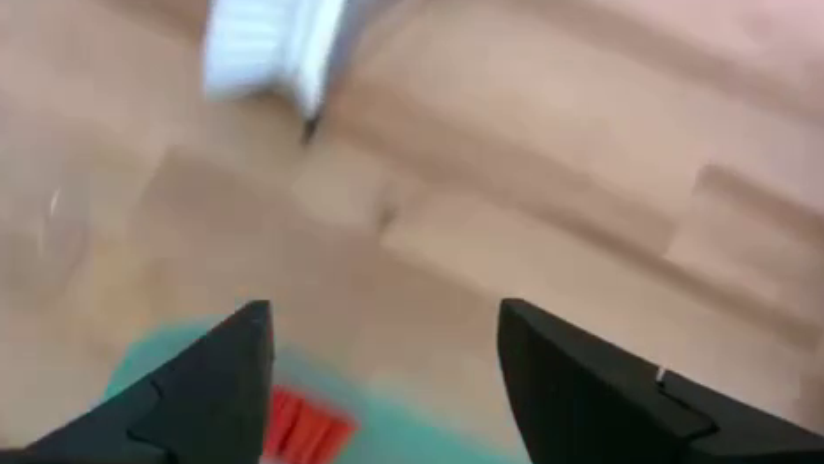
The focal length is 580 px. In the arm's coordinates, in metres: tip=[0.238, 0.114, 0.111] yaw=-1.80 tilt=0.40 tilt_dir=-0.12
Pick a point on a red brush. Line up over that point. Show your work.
Red brush: pixel (309, 431)
Where the gripper would land: (386, 293)
Error right in the picture ≈ -0.028 m
Error up in the picture ≈ -0.050 m
Picture right, in the arm's axes = (cos(yaw), sin(yaw)) = (cos(-1.80), sin(-1.80)) = (-0.227, -0.974)
Picture up, in the arm's axes = (-sin(yaw), cos(yaw)) = (0.974, -0.227)
Move = error right * picture right + error up * picture up = -0.028 * (-0.227, -0.974) + (-0.050) * (0.974, -0.227) = (-0.042, 0.039) m
Target = tip + move = (0.238, 0.114) + (-0.042, 0.039) = (0.196, 0.153) m
Length of the move = sqrt((-0.042)^2 + 0.039^2) = 0.057 m
Lined up before moving (within 0.02 m)? 0.057 >= 0.02, so no
